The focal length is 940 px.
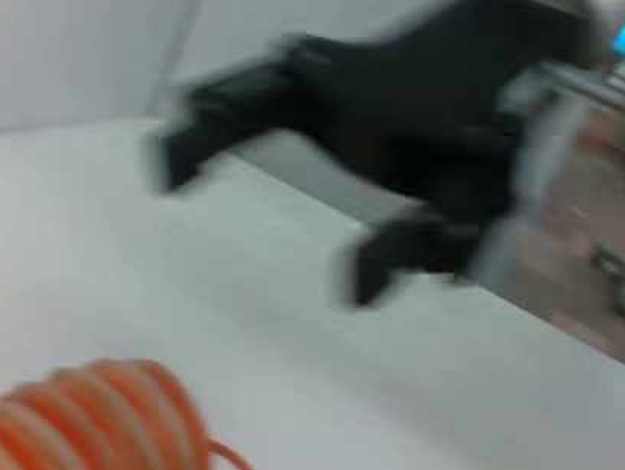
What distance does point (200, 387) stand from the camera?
45.0 cm

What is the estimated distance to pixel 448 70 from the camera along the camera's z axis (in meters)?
0.325

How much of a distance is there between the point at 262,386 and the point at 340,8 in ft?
1.380

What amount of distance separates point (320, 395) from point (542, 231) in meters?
3.110

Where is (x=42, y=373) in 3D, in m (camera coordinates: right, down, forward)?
(-0.117, 0.060, 0.404)

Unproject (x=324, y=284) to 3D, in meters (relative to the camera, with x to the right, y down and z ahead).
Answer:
(0.008, 0.034, 0.646)

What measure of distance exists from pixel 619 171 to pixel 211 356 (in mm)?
4403

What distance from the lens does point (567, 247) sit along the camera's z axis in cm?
345.1

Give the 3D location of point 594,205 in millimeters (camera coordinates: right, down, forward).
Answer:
(1180, -125, 4054)

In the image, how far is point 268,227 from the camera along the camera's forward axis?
703 mm

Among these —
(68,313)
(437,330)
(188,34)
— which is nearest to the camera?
(68,313)

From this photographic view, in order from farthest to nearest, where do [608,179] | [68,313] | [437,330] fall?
[608,179]
[437,330]
[68,313]

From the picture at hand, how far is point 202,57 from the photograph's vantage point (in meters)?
0.828

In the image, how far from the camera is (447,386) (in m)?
0.579

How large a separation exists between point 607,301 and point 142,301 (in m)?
2.733

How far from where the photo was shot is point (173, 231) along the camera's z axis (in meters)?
0.613

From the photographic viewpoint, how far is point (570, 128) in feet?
2.829

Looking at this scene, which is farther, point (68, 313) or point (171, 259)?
point (171, 259)

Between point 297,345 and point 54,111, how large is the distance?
284 mm

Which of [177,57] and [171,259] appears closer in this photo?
[171,259]

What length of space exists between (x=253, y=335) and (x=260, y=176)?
0.309 meters

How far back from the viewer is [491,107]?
1.042ft
